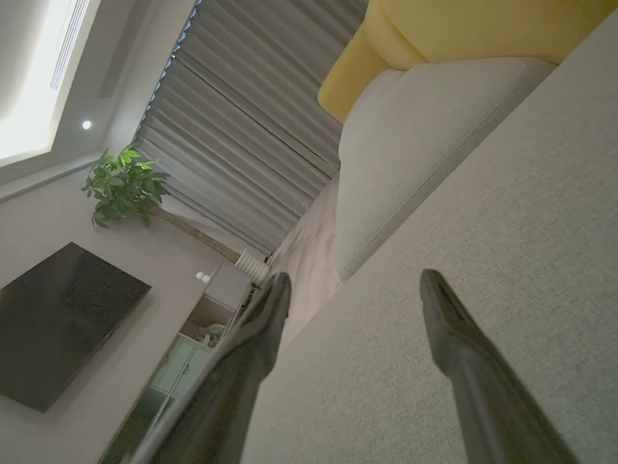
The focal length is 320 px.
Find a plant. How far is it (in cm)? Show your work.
Position in the image: (123, 185)
Endpoints: (101, 226), (144, 158)
Size in the image = √((144 - 101)² + (226 - 158)²) = 80 px
Physical size ≈ 80.0 cm
Distance = focal length × physical size / size in the image = 320 × 80.0 / 80 = 320.0 cm
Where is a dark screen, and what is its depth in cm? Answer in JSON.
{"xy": [32, 321], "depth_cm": 202.5}
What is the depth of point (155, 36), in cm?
314.1
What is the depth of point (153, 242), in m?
3.281
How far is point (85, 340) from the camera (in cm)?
216.4
